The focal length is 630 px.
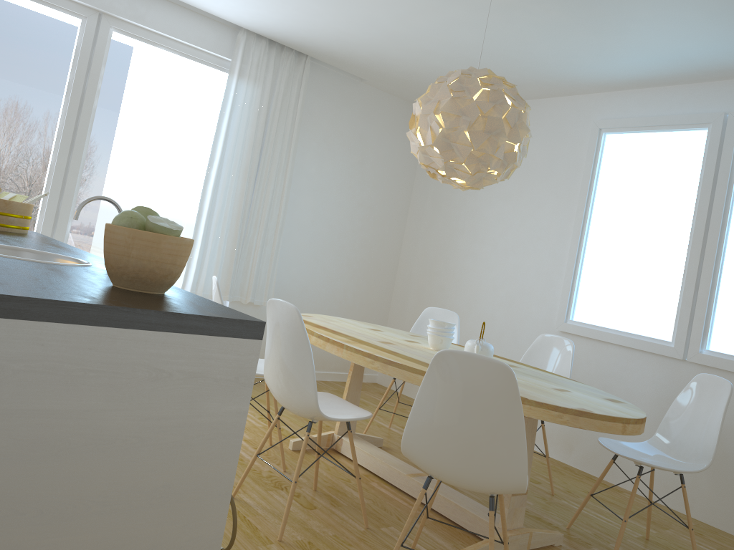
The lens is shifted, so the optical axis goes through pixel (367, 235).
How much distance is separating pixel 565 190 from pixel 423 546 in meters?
3.03

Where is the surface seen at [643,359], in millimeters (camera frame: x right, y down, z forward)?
(1810, 814, 4155)

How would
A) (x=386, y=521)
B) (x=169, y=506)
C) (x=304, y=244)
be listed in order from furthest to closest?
1. (x=304, y=244)
2. (x=386, y=521)
3. (x=169, y=506)

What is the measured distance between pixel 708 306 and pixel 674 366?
0.43 m

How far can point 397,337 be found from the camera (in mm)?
3659

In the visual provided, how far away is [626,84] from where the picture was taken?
4.47m

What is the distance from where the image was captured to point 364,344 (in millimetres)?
3058

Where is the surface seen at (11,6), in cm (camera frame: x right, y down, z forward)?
(-228, -147, 406)

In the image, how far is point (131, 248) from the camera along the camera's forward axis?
1.42 m

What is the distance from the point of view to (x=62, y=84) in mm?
4284

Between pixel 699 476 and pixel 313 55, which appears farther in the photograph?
pixel 313 55

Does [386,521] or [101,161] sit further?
[101,161]

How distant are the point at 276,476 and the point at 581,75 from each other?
10.9 feet

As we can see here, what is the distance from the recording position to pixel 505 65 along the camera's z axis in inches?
180

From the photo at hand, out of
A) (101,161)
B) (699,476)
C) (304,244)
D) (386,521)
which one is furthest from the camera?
(304,244)

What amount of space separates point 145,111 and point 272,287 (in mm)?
1688

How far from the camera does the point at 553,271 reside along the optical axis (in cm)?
480

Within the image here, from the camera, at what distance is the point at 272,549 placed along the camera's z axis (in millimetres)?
2365

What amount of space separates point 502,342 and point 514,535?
94.9 inches

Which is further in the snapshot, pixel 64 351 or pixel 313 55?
pixel 313 55

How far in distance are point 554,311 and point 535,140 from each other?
1409mm

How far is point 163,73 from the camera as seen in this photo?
4.70 metres

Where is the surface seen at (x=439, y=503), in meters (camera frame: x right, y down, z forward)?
(0.35, 1.28, 3.03)
